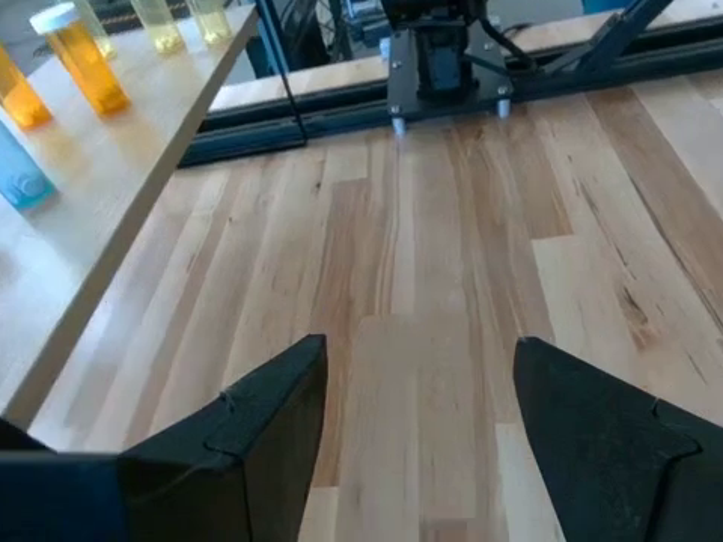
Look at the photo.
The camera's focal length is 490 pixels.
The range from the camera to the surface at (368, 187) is 0.455 m.
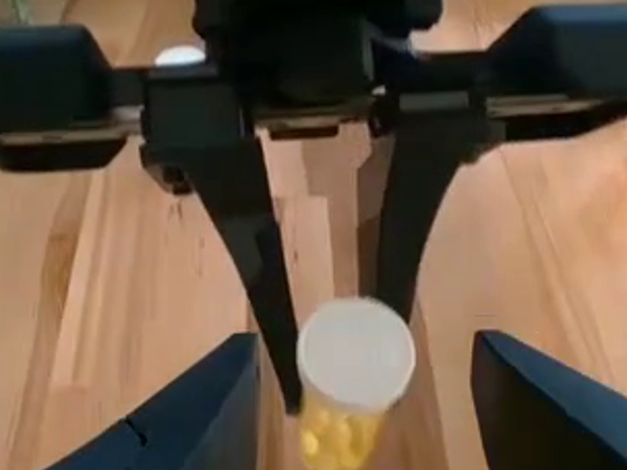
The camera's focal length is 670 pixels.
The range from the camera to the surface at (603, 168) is 0.406 m.
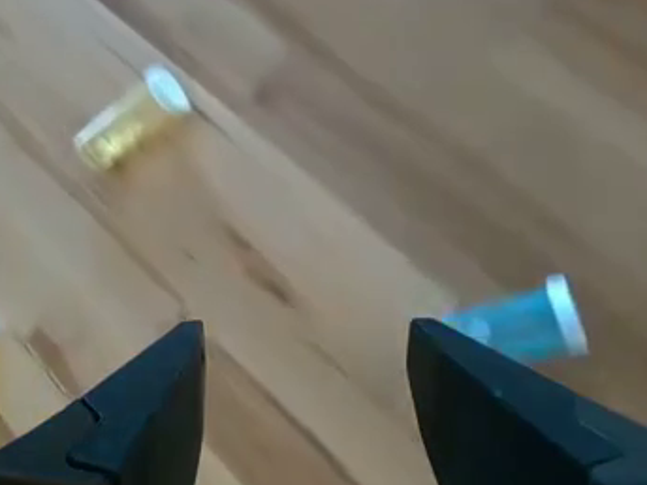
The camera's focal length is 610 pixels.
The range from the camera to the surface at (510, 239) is 0.262 m.
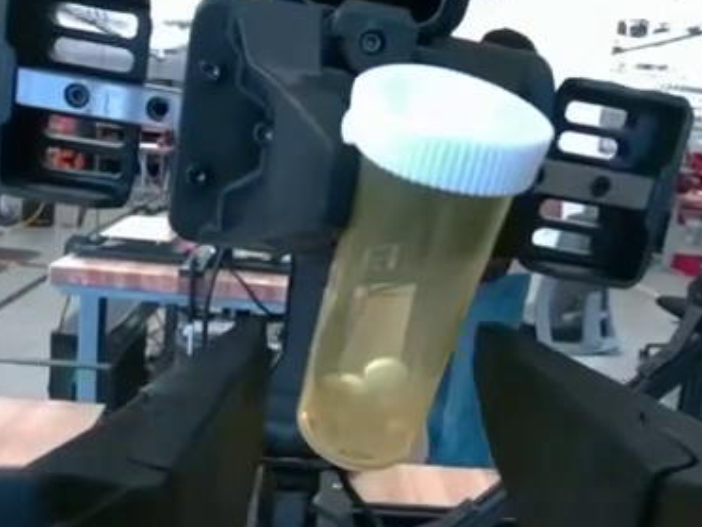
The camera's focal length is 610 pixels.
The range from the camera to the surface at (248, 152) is 0.163 m.
